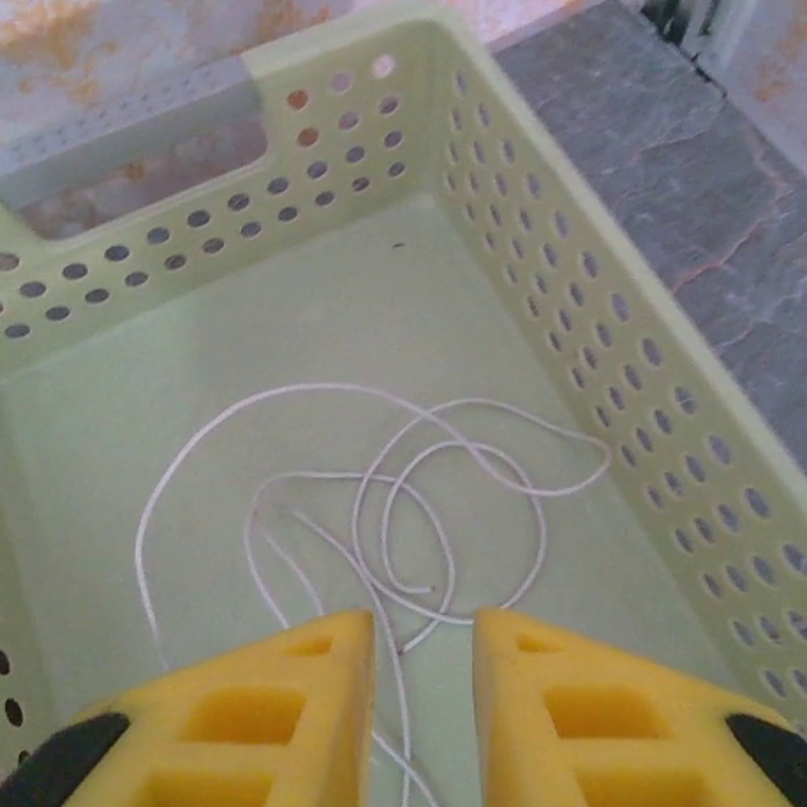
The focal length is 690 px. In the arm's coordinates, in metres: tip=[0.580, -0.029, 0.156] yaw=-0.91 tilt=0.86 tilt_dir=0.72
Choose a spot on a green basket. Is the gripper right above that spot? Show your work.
Green basket: pixel (575, 318)
Spot straight below the gripper: (457, 661)
Gap right in the picture ≈ 0.039 m
Gap up in the picture ≈ 0.095 m
Picture right, in the arm's axes = (cos(yaw), sin(yaw)) = (cos(-0.91), sin(-0.91)) = (0.614, -0.790)
Picture up, in the arm's axes = (-sin(yaw), cos(yaw)) = (0.790, 0.614)
Move = gap right · picture right + gap up · picture up = 0.039 · (0.614, -0.790) + 0.095 · (0.790, 0.614) = (0.099, 0.028) m
New position = tip + move = (0.580, -0.029) + (0.099, 0.028) = (0.679, -0.001) m
Distance to move = √(0.099² + 0.028²) = 0.103 m
Lined up (within 0.02 m)? 0.103 ≥ 0.02, so no
